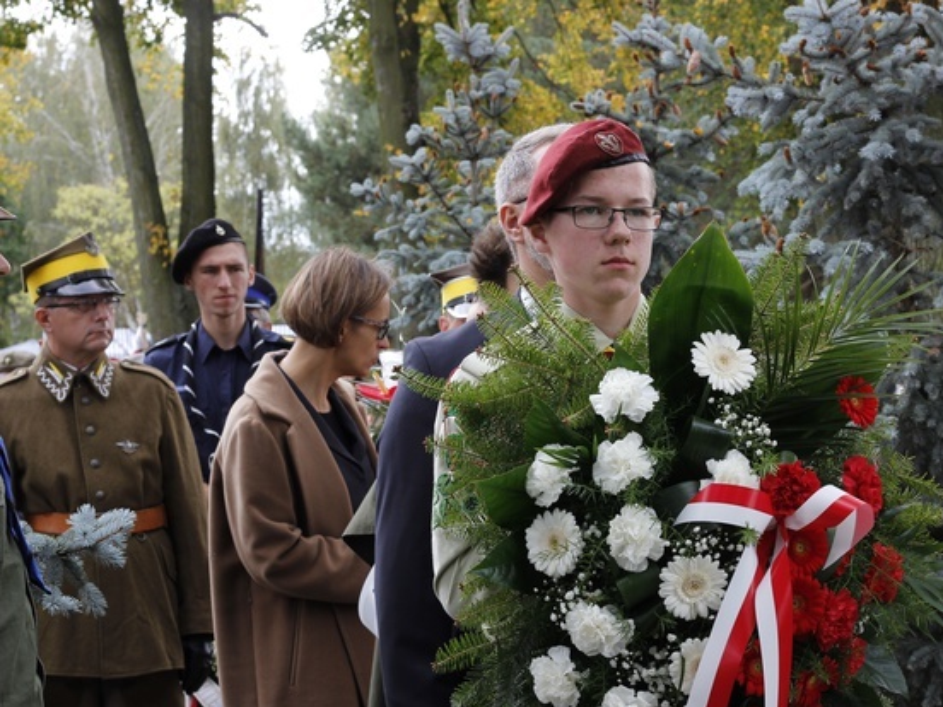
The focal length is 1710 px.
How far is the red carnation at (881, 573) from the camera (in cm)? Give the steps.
Endpoints: (892, 547), (877, 601)
True size ≈ 10.5 cm
Size in the image = √((892 − 877)² + (601 − 547)²) = 56 px
Distance = focal length × true size ÷ size in the image = 1710 × 10.5 ÷ 56 = 320.6 cm
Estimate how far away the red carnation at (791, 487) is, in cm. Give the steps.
Endpoints: (771, 505), (813, 471)
True size ≈ 9.7 cm
Size in the image = √((813 − 771)² + (505 − 471)²) = 54 px
Distance = focal length × true size ÷ size in the image = 1710 × 9.7 ÷ 54 = 307.2 cm
